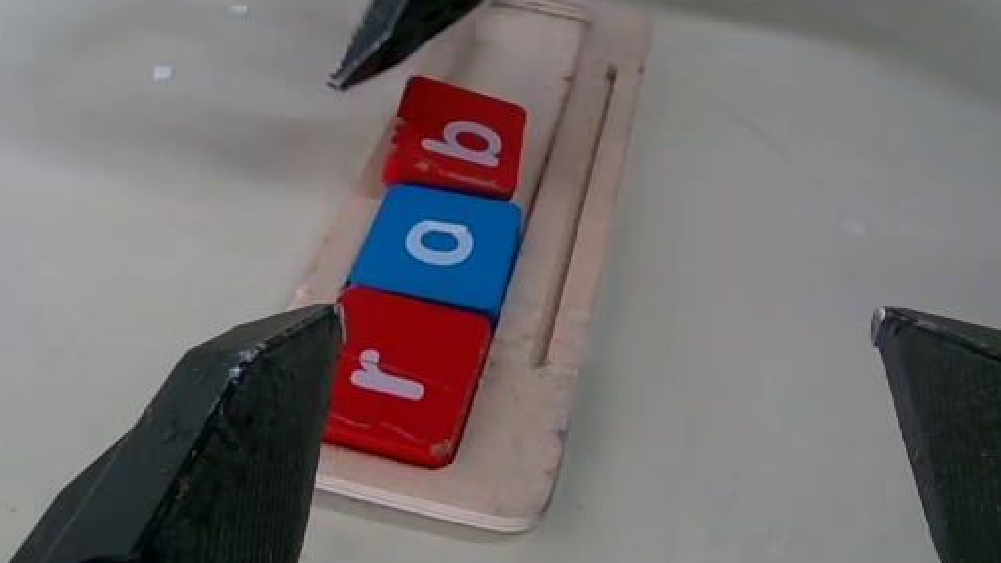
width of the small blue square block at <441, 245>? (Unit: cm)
3.1cm

